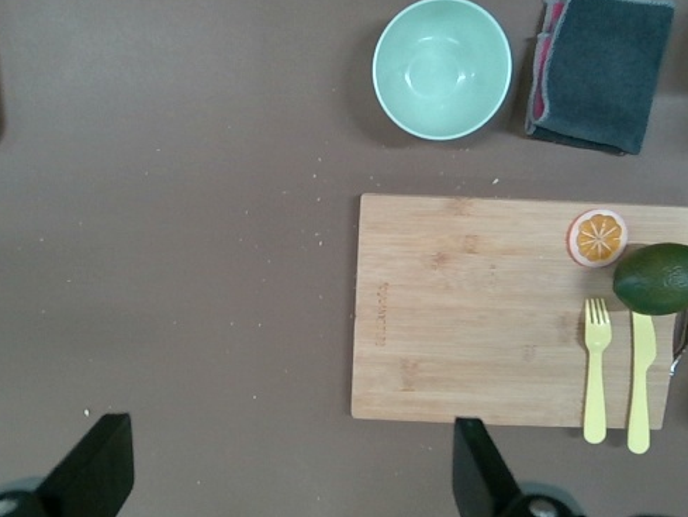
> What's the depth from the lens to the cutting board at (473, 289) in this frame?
The cutting board at (473, 289) sits about 541 millimeters away.
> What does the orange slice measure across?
Just about 56 millimeters.
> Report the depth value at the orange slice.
523 millimeters, roughly.
